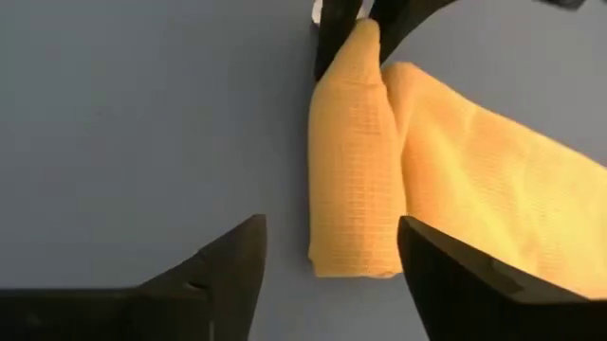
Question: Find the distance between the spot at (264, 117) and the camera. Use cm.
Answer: approximately 17 centimetres

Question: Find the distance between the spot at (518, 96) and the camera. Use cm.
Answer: approximately 28 centimetres

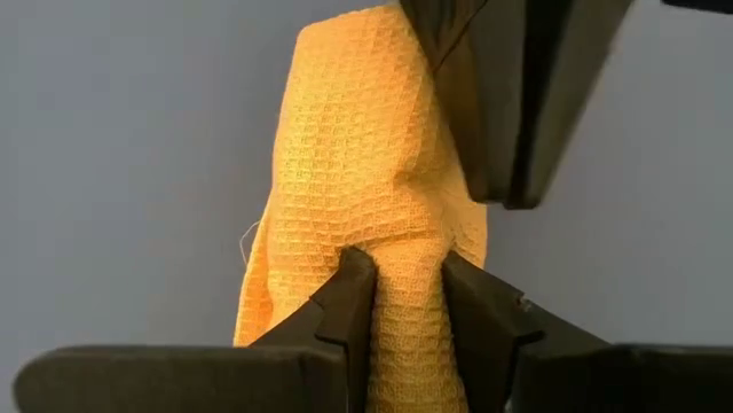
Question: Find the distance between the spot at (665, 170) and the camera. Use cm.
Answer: approximately 15 centimetres

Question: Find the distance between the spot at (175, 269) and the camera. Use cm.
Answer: approximately 12 centimetres

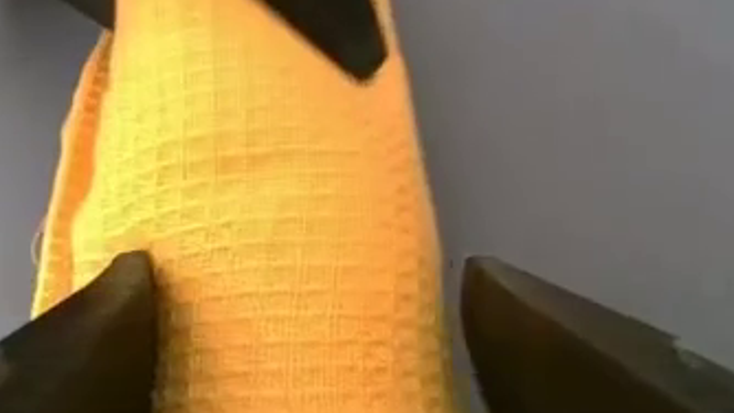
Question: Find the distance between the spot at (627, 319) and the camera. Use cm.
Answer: approximately 9 centimetres

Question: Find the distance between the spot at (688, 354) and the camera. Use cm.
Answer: approximately 8 centimetres

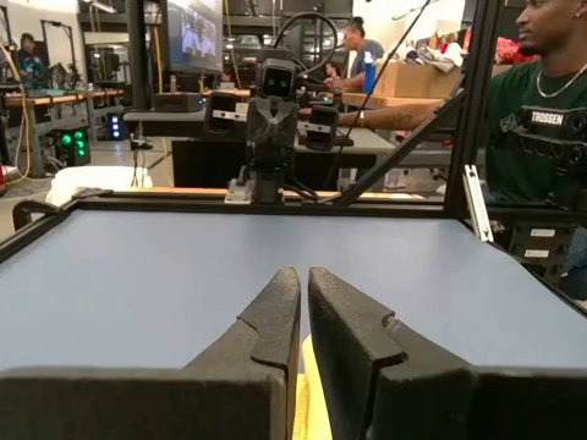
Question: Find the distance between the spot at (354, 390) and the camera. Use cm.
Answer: approximately 7 centimetres

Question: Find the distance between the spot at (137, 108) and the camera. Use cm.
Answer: approximately 118 centimetres

